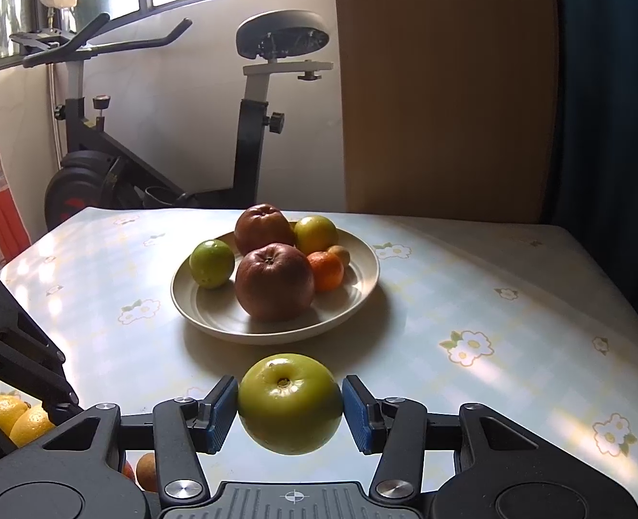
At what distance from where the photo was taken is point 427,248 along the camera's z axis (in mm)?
410

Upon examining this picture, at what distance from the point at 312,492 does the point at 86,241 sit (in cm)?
56.8

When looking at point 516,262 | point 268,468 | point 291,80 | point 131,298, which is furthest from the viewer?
point 291,80

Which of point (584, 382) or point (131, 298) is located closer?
point (584, 382)

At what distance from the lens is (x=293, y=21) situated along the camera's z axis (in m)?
0.59

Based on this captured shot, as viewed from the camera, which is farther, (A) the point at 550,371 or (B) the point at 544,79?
(B) the point at 544,79

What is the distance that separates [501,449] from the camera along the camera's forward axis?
0.07 m

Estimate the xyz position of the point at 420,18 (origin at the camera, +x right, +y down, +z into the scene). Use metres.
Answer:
(0.138, -0.320, 0.382)

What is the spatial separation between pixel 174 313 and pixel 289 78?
2.974 ft

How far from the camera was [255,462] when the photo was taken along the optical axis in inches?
7.48

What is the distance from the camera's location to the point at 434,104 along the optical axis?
44.1cm

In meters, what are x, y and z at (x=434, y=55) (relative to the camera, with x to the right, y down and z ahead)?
(0.156, -0.273, 0.407)

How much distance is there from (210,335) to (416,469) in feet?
0.77

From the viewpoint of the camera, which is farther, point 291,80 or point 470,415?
point 291,80

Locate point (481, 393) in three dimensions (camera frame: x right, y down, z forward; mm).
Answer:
(118, 92, 227)

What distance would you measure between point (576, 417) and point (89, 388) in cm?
38.2

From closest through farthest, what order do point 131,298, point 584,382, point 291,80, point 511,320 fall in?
point 584,382, point 511,320, point 131,298, point 291,80

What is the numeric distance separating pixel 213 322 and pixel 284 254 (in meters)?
0.09

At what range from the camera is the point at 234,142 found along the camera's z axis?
1119 millimetres

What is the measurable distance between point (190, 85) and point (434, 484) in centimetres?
121.6

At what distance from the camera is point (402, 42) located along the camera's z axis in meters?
0.41

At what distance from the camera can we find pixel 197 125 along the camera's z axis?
1.10 metres

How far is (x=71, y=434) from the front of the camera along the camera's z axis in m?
0.07
